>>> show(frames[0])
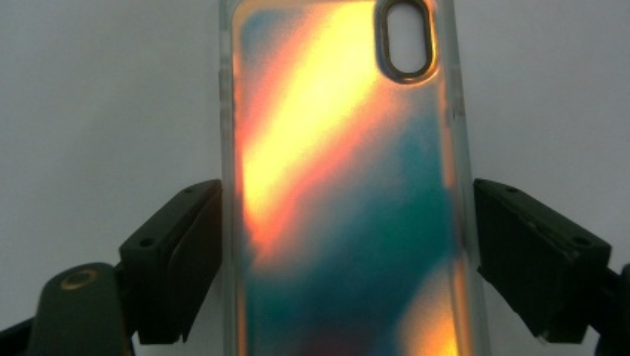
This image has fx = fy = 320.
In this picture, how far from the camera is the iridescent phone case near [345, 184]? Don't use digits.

Nine centimetres.

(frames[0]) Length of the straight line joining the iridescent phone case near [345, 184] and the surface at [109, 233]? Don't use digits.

Eight centimetres.

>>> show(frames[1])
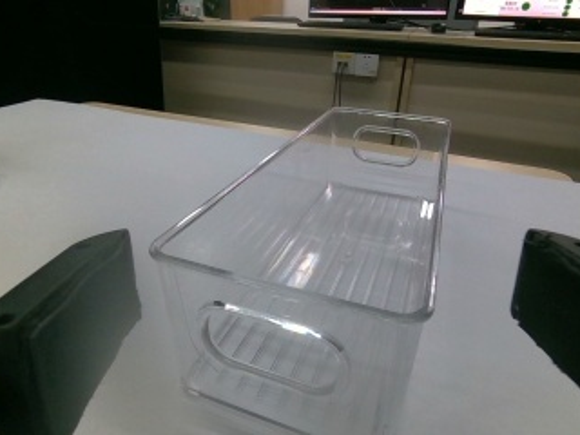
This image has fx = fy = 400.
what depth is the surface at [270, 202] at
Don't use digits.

Twenty-four centimetres.

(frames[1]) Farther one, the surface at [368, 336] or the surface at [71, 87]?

The surface at [71, 87].

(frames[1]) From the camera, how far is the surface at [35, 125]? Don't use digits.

Fifty-two centimetres.

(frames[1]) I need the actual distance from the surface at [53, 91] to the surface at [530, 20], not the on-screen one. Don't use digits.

One hundred sixty-four centimetres.

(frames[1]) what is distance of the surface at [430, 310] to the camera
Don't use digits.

Eleven centimetres.

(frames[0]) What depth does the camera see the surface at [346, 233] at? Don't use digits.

Nine centimetres.

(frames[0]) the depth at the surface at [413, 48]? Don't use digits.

Ten centimetres.

